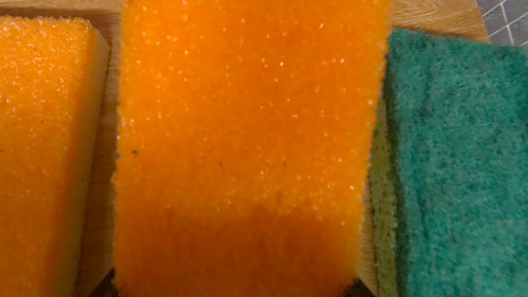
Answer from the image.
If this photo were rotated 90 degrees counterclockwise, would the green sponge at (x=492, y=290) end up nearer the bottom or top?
top

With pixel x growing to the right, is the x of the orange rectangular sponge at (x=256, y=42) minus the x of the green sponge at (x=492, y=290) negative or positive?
negative

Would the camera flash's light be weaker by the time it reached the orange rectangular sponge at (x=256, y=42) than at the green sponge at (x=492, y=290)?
no

